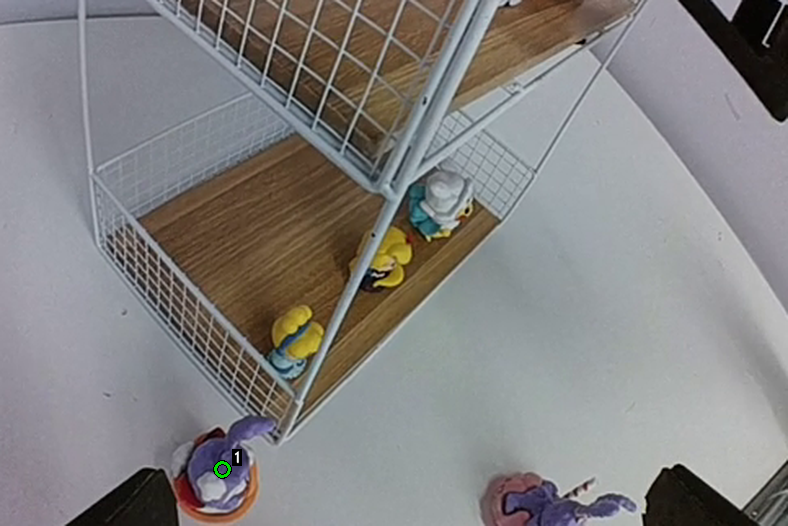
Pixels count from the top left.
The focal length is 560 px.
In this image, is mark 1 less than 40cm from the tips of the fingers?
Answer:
Yes
